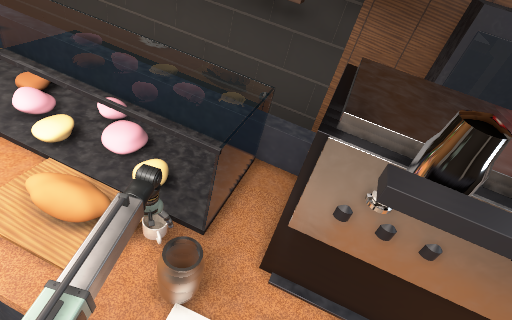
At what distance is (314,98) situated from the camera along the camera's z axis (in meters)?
2.25

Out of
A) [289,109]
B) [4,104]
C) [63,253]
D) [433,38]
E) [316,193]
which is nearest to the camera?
[316,193]

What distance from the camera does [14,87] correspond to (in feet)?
5.14

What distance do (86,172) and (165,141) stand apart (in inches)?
15.00

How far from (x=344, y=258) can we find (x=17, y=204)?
1.12 m

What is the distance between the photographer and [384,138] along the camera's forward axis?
2.443 feet

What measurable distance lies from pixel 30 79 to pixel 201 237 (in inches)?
47.35

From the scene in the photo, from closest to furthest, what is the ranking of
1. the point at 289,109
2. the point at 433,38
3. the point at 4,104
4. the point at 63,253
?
the point at 63,253, the point at 4,104, the point at 433,38, the point at 289,109

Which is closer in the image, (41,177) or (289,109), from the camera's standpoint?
(41,177)

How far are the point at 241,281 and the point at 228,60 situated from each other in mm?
1721

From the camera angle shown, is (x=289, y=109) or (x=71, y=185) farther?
(x=289, y=109)

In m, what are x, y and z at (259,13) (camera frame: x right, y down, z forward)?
(0.023, -0.974, 2.073)

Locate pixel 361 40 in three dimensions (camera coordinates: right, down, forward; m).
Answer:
(0.656, -0.743, 1.939)

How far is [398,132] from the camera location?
0.73m

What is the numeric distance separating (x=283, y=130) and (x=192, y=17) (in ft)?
4.36

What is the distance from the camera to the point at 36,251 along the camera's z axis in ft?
3.21

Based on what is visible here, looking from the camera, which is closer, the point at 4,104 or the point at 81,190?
the point at 81,190

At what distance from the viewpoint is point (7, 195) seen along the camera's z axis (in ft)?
3.62

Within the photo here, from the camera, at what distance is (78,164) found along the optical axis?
1.28 metres

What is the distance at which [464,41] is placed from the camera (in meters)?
1.46

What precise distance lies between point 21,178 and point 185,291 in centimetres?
78.8

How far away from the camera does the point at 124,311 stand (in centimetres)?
92.5

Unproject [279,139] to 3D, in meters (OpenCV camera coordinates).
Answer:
(0.112, -0.098, 1.491)
